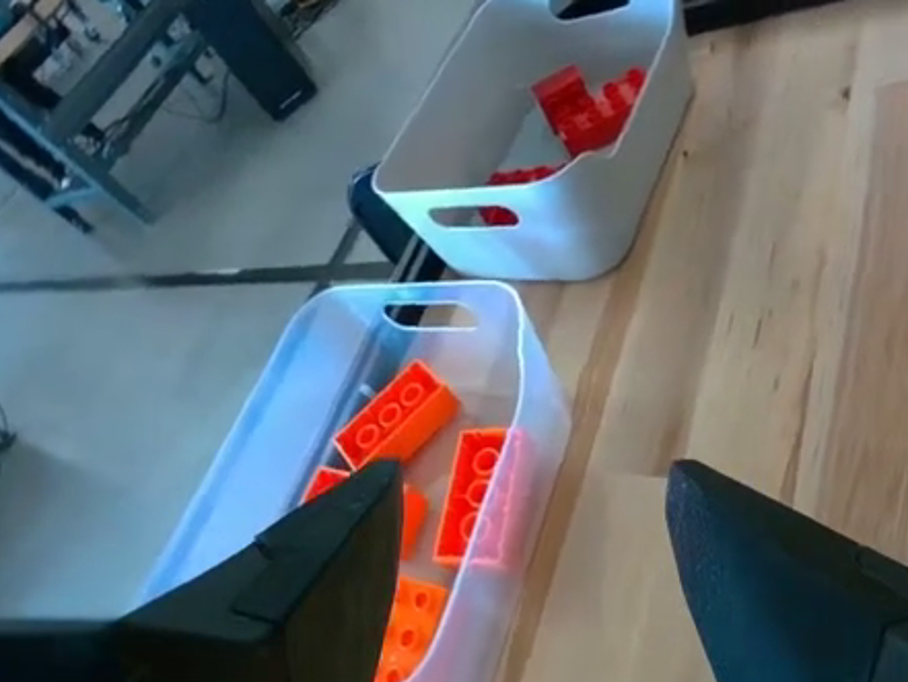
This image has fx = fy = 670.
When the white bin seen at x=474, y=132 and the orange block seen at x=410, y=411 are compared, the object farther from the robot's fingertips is the white bin.
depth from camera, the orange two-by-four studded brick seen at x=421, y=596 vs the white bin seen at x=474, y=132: closer
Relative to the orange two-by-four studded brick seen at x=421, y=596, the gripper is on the right.
